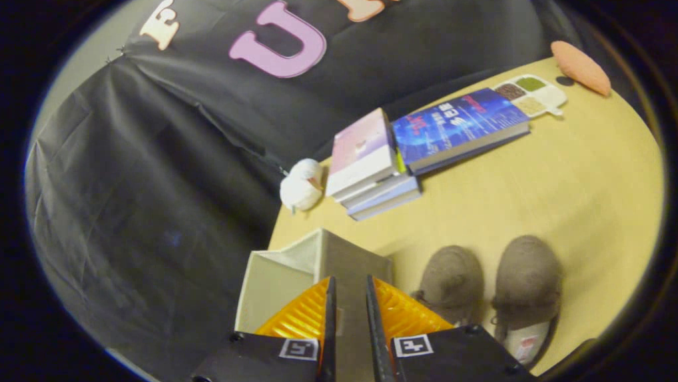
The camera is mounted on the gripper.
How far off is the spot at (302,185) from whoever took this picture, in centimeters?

Approx. 62.7 centimeters.

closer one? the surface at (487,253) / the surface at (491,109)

The surface at (487,253).

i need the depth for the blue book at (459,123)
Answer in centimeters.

Approx. 37.5 centimeters.

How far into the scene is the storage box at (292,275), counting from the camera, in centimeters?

Approx. 38.5 centimeters.

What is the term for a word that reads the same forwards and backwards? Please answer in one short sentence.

Such a word is called a palindrome.

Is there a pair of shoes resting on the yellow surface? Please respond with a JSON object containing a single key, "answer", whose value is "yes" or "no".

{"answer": "yes"}

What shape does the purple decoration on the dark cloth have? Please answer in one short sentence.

The purple decoration is shaped like the letter U.

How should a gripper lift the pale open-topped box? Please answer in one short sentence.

It should grasp one of the upright walls firmly and keep the box level while lifting it.

